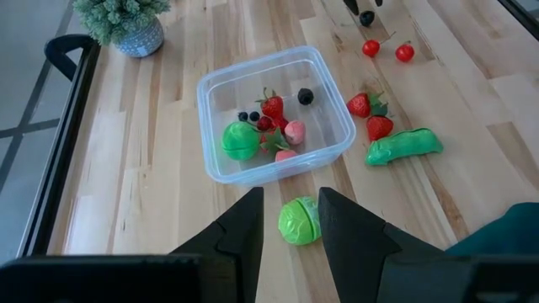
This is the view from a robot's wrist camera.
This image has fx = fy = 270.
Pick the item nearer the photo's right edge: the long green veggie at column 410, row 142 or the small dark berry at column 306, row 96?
the long green veggie
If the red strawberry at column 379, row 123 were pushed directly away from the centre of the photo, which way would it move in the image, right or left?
right
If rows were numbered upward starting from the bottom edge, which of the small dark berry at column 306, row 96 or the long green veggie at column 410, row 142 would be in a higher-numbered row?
the small dark berry
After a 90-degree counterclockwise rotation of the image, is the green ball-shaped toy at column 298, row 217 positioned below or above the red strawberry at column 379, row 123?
below
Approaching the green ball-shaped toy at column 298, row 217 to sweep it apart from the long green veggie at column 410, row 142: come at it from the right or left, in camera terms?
right
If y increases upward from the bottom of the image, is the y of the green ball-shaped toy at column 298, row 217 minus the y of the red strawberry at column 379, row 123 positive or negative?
negative
